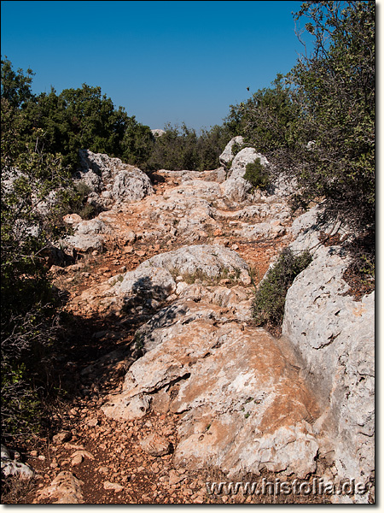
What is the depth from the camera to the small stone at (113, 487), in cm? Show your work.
Edges: (102, 484), (123, 489)
Physical span across the view ≈ 28.8 cm
Apparent span = √((123 − 102)² + (489 − 484)²) = 22 px
Focal length ≈ 380 px
Depth = focal length × physical span / apparent span = 380 × 28.8 / 22 = 497.5 cm
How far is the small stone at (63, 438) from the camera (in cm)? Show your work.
Edges: (52, 441), (71, 433)
Physical span across the view ≈ 33.0 cm
Apparent span = √((71 − 52)² + (441 − 433)²) = 21 px
Depth = focal length × physical span / apparent span = 380 × 33.0 / 21 = 597.1 cm
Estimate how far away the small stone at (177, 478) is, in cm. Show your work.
Edges: (169, 476), (187, 476)
Physical span across the view ≈ 25.8 cm
Apparent span = 187 − 169 = 18 px
Depth = focal length × physical span / apparent span = 380 × 25.8 / 18 = 544.7 cm
